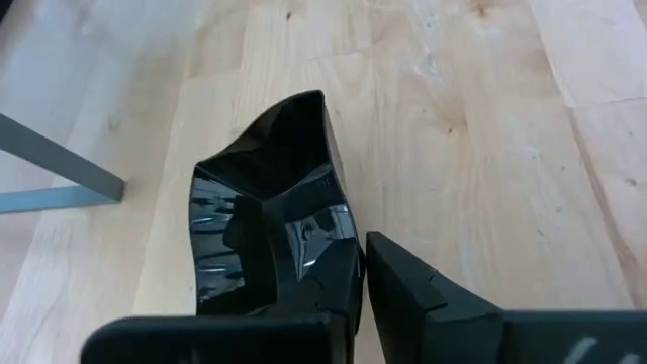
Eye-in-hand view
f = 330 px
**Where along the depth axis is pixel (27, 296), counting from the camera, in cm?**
Roughly 20.4 cm from the viewpoint.

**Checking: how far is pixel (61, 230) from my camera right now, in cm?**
The depth is 21.9 cm.

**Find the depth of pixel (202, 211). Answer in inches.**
Estimated at 5.7 in.

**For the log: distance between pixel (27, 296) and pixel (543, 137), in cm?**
Just about 31.3 cm.

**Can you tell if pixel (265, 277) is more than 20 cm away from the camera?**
nope

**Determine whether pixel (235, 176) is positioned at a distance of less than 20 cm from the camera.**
yep

